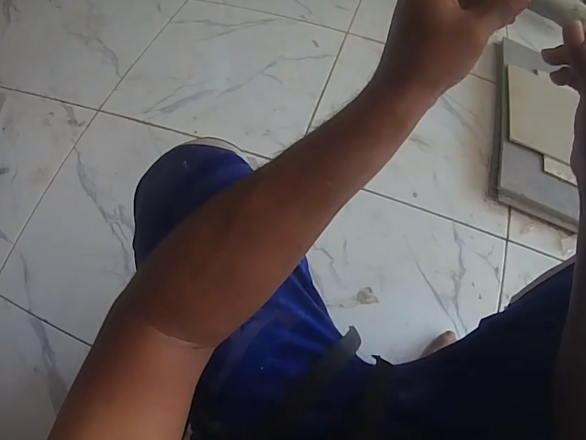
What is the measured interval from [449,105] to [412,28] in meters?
0.861

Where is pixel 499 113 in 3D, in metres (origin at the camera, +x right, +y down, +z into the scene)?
(0.539, -0.276, 1.005)

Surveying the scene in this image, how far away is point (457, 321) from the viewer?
77.2 cm

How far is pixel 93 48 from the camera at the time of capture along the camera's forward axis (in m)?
1.063

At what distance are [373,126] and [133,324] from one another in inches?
8.05

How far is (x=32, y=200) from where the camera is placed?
2.736 ft

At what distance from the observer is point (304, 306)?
0.415 m

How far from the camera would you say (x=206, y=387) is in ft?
1.290

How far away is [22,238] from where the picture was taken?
786mm

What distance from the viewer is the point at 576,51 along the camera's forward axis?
23.8 centimetres

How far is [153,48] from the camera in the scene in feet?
3.473

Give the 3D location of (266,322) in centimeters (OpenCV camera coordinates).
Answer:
(-2.4, 9.4, 38.6)

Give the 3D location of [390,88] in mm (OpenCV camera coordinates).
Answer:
(62, -82, 257)

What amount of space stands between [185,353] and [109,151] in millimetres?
747

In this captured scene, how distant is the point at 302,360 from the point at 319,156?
0.784ft

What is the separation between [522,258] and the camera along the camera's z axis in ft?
2.764
